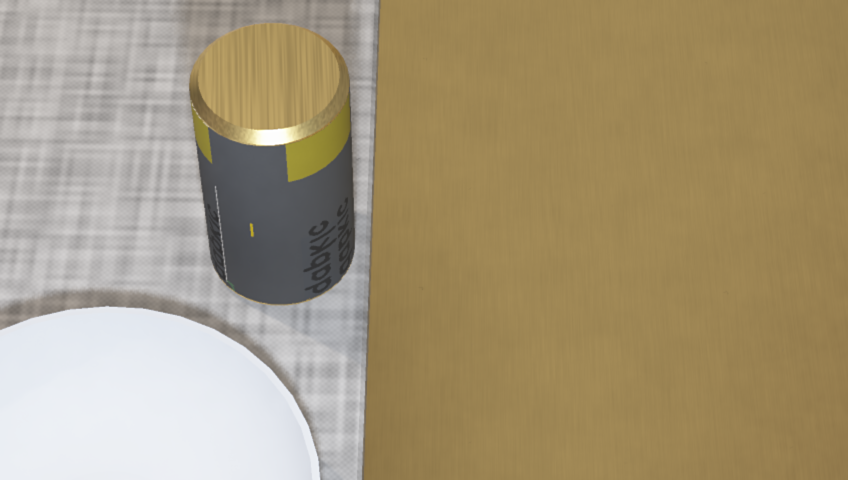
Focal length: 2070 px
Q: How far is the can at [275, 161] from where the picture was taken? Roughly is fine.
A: 84 cm
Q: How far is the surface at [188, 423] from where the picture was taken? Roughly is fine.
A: 87 cm
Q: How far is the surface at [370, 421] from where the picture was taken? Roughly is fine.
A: 182 cm
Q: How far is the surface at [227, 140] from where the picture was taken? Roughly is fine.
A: 83 cm
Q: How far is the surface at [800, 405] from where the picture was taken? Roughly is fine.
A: 184 cm
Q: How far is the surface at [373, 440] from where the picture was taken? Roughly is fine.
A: 181 cm
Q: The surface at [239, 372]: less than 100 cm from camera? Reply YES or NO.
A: YES
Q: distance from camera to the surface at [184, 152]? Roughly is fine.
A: 98 cm
